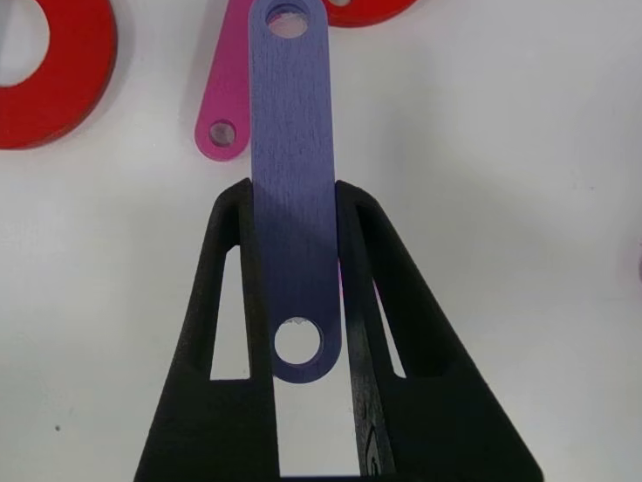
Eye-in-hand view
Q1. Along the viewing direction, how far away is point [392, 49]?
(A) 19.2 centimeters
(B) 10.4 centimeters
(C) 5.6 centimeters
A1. A

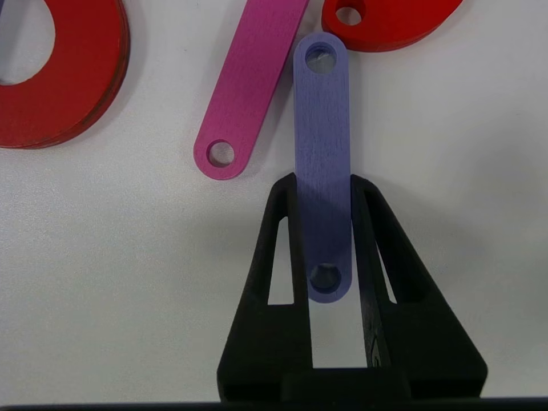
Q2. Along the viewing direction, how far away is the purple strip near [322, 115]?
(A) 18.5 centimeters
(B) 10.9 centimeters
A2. B

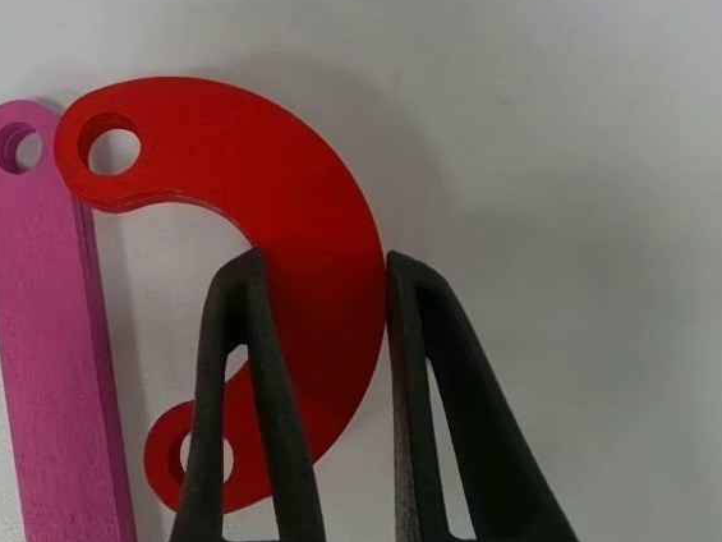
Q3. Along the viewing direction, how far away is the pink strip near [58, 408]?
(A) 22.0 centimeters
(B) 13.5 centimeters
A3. B

